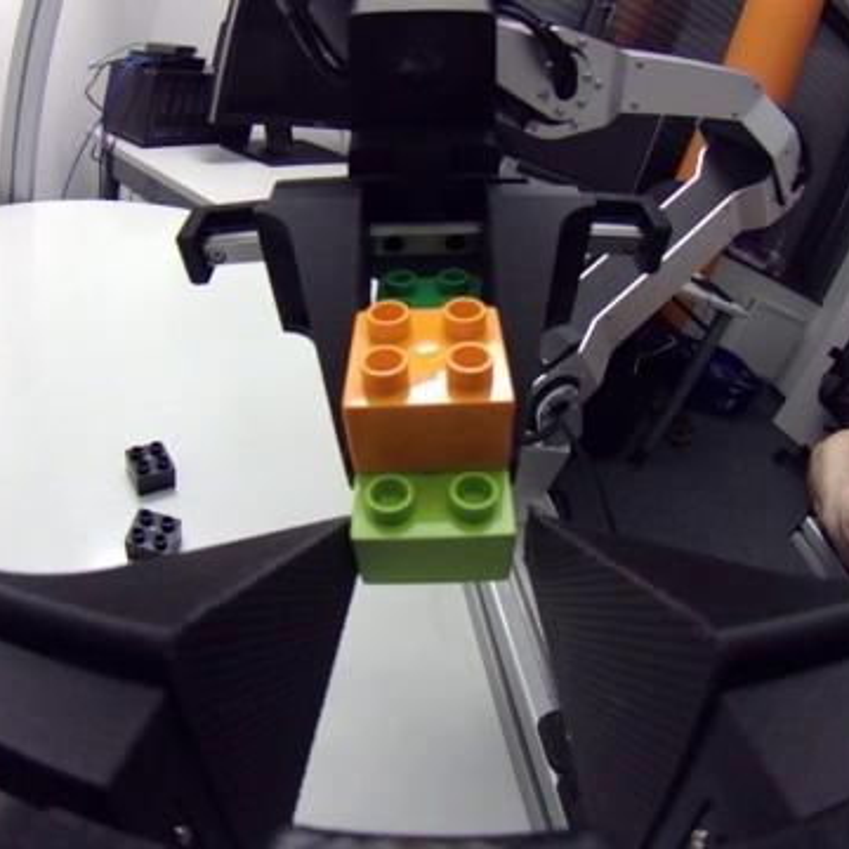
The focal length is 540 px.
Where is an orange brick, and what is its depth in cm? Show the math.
Position in the image: (430, 376)
Opposite edges: (344, 387), (509, 382)
Size in pixels = √((509 − 344)² + (387 − 382)²) = 165 px
Physical size ≈ 3.1 cm
Depth = focal length × physical size / size in pixels = 540 × 3.1 / 165 = 10.1 cm
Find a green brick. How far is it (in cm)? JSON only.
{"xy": [435, 520], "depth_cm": 9.1}
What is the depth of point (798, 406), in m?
2.661
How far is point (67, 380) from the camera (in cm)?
40.0
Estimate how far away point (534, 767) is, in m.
0.249
